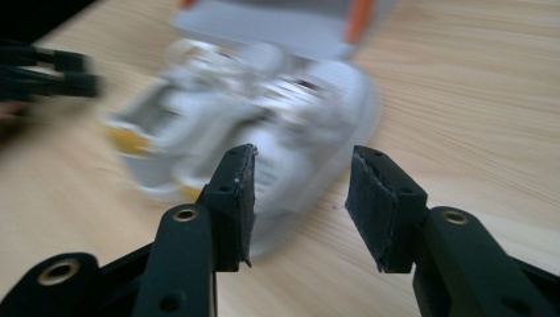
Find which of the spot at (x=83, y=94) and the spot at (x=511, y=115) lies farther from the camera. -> the spot at (x=83, y=94)
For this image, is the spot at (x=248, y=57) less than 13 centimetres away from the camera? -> no
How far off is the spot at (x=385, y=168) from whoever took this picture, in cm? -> approximately 8.6 centimetres
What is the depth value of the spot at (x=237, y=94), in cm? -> approximately 19.4 centimetres
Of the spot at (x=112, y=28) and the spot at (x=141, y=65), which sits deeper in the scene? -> the spot at (x=112, y=28)
